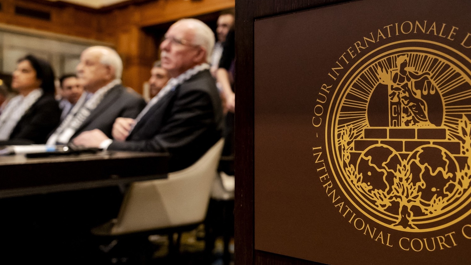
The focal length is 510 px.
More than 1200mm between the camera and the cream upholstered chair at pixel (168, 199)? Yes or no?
yes

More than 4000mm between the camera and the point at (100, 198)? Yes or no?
no

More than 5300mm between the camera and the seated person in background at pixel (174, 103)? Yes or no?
no

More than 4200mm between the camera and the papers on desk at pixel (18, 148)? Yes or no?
no

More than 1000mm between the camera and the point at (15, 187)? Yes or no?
yes

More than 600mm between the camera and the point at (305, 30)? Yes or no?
yes

